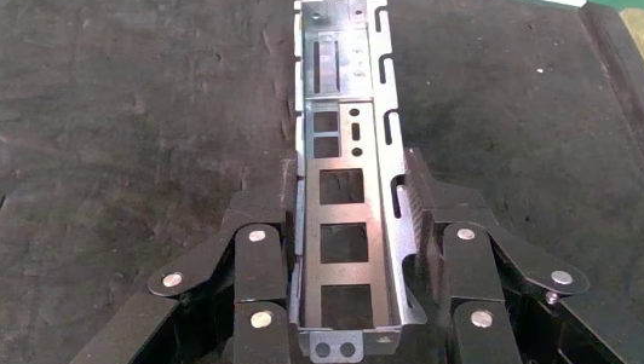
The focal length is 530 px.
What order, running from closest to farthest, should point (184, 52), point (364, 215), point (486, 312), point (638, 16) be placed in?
1. point (486, 312)
2. point (364, 215)
3. point (184, 52)
4. point (638, 16)

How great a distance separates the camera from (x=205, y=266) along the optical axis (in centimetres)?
11.2

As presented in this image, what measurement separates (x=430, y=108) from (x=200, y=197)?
115 mm

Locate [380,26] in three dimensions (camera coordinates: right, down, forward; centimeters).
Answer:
(2.1, -5.6, 18.7)

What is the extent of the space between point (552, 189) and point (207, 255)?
0.18 m

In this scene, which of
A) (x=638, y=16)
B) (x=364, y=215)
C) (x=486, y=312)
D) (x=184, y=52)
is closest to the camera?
(x=486, y=312)

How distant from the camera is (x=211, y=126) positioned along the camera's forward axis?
0.21 m

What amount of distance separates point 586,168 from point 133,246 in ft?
0.68

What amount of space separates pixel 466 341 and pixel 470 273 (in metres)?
0.02

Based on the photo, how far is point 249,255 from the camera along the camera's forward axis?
0.11 m

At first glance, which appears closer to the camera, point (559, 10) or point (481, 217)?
point (481, 217)

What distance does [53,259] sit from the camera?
0.17 m

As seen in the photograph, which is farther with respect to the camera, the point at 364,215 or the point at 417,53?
the point at 417,53

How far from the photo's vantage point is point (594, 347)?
0.305 ft

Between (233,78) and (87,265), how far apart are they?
9.4 cm

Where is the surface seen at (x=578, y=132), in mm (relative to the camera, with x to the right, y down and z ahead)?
(128, -25, 262)

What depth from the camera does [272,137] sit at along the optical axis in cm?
21.5

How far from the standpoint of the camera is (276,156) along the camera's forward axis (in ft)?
0.70

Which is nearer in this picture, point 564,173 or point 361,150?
point 361,150

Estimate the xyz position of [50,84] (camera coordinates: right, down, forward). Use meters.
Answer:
(-0.103, -0.037, 0.196)

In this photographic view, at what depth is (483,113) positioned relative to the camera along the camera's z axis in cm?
25.2

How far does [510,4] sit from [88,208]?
23.7 cm

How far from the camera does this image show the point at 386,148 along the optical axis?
6.38 inches
